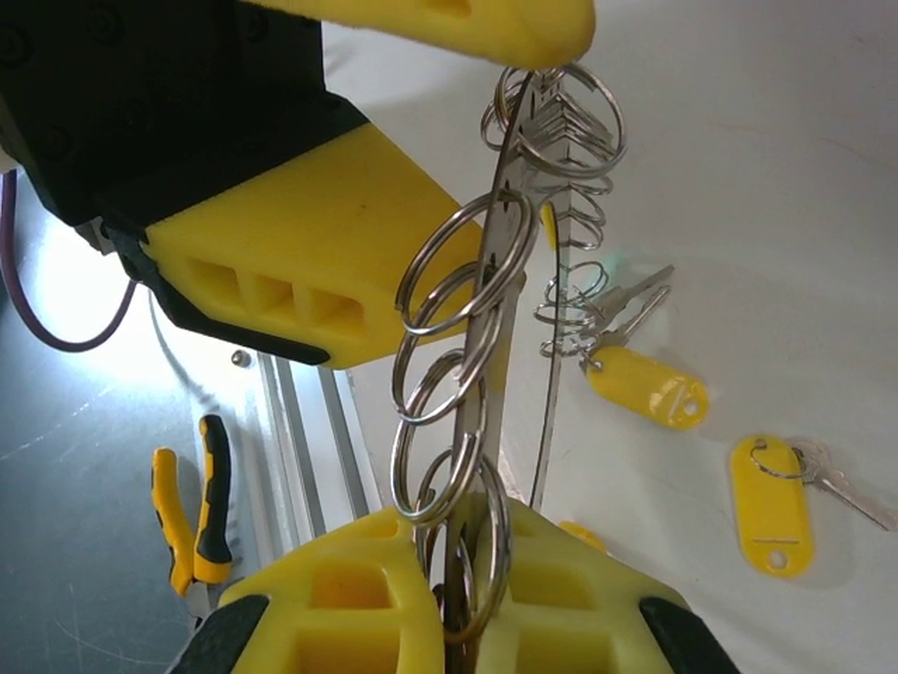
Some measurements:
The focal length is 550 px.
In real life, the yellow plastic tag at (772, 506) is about 5 cm long.
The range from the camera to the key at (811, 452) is 20 cm.
